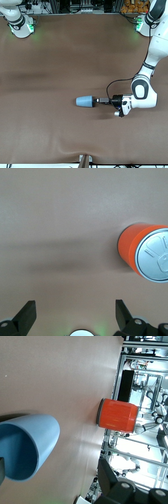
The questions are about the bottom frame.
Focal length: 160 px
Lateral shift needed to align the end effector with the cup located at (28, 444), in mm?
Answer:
left 42
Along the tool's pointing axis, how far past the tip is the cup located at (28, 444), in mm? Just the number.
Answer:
85
